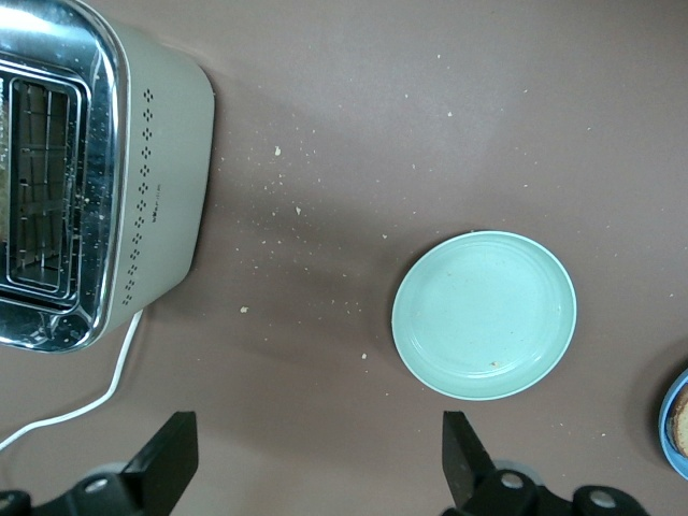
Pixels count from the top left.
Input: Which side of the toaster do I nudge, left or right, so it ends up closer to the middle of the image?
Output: left
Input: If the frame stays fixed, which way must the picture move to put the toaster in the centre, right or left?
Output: right
